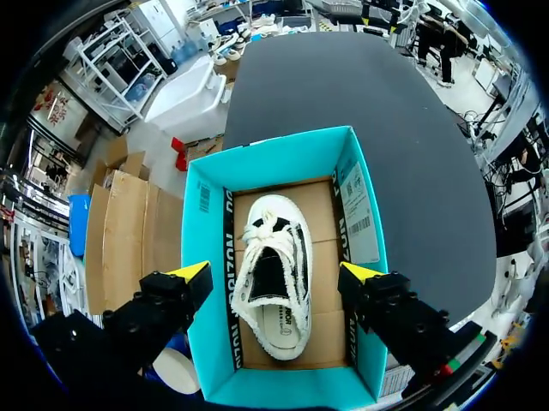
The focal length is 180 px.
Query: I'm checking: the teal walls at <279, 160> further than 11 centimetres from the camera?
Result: Yes.
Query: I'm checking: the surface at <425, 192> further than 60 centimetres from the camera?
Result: No.
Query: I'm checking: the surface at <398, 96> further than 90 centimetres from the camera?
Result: No.
